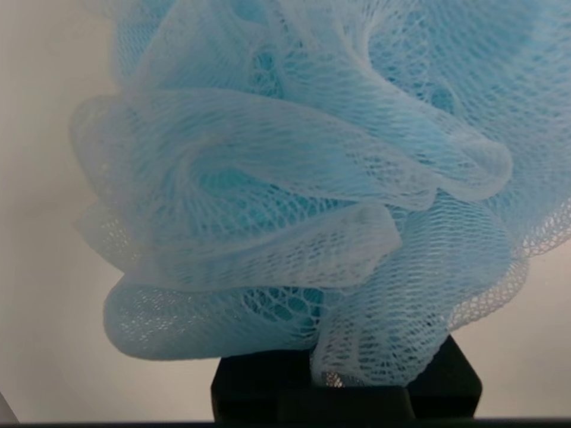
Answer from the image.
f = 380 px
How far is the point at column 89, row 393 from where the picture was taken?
The depth is 29.5 cm.
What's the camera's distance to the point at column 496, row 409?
Looks like 24.0 cm.
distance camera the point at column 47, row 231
25.7 cm or so.
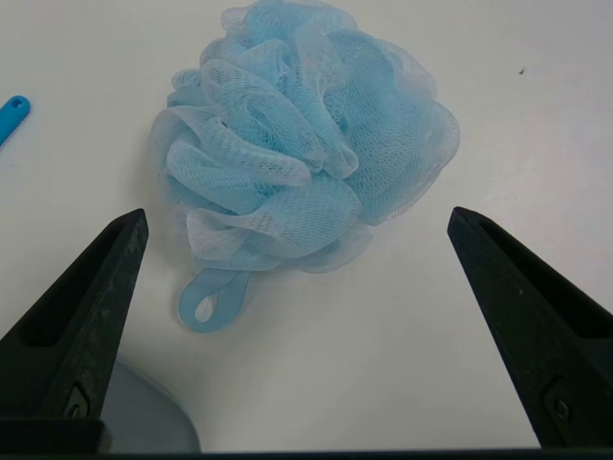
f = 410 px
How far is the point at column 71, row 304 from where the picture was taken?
The depth is 8.1 cm.
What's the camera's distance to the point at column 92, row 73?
Looks like 26.1 cm.
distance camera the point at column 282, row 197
16.0 cm or so.
